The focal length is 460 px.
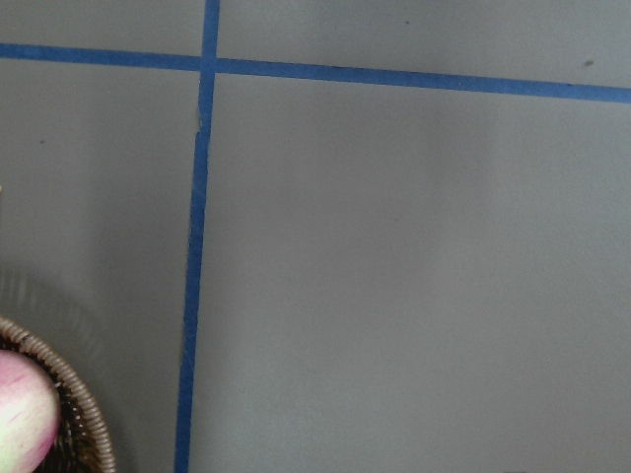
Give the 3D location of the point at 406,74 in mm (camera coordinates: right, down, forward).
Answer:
(61, -109, 310)

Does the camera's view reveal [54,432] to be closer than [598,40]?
Yes

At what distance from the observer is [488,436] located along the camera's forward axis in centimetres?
31.6

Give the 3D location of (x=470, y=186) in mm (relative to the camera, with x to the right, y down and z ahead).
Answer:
(105, -33, 311)

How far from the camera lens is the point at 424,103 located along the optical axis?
1.018 ft

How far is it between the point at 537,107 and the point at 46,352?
13.77 inches

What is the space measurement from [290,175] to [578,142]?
19.8cm

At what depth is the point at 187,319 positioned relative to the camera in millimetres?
314

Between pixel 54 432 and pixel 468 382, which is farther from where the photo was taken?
pixel 468 382

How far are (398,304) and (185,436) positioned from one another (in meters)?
0.173

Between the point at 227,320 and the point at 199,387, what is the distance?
5.0 centimetres

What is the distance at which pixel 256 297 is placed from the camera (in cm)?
31.3

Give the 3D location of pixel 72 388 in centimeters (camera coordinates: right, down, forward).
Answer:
(-14.4, 9.1, 26.8)

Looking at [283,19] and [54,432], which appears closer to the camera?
[54,432]

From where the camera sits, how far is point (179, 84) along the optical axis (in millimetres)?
310

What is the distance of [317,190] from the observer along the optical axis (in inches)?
12.26

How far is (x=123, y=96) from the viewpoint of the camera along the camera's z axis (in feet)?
1.017

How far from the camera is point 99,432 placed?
27.0cm

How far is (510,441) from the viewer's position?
31.6 cm

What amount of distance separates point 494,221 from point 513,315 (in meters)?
0.067

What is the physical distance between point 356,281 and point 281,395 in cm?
9.5
